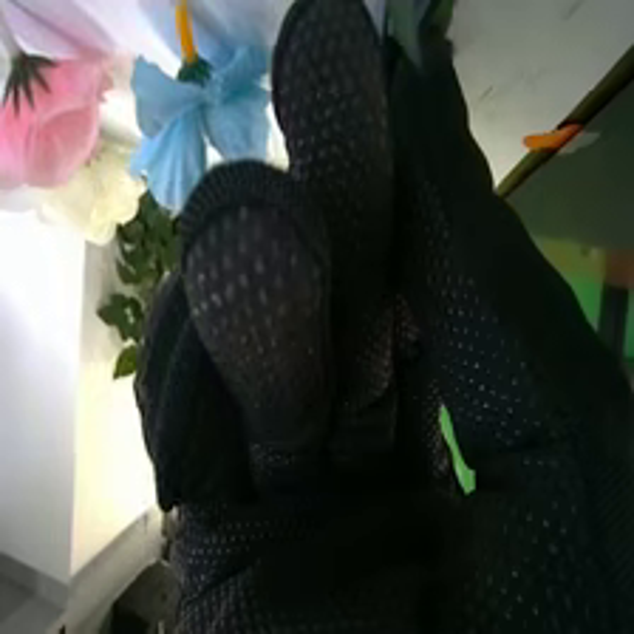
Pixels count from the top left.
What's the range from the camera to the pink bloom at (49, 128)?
Roughly 110 mm.
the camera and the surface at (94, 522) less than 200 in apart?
yes
